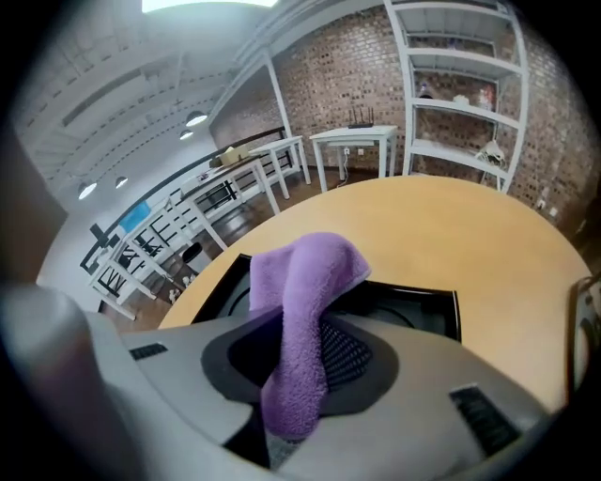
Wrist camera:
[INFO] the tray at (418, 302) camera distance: 0.3ft
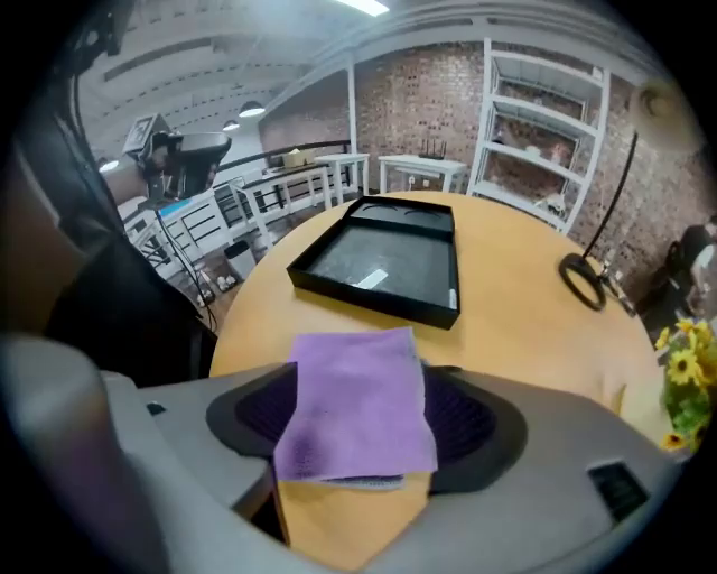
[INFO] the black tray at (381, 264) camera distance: 0.8ft
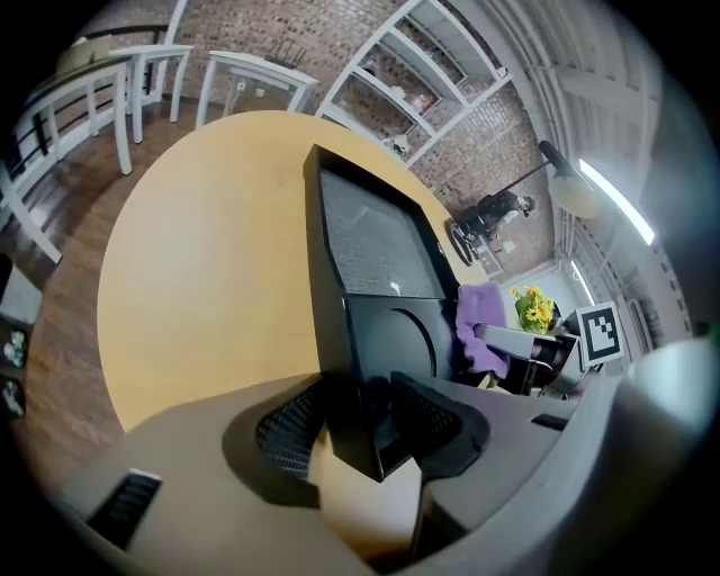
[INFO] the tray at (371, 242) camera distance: 0.6ft
